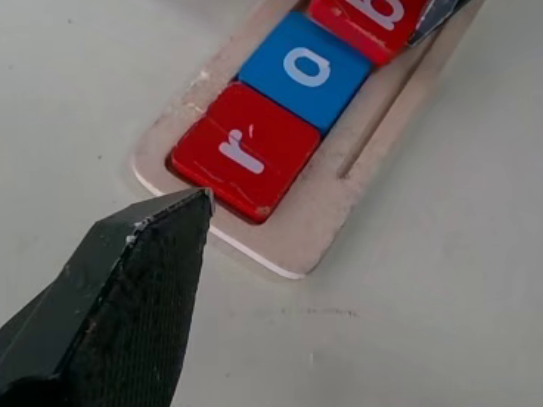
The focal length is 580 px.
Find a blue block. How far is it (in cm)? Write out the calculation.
Location: (303, 68)
Edges: (262, 41), (350, 99)
Apparent size = √((350 - 262)² + (99 - 41)²) = 105 px
True size ≈ 3.1 cm
Distance from the camera = focal length × true size / apparent size = 580 × 3.1 / 105 = 17.1 cm
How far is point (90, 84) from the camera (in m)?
0.167
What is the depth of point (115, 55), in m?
0.173
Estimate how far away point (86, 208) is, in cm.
15.3
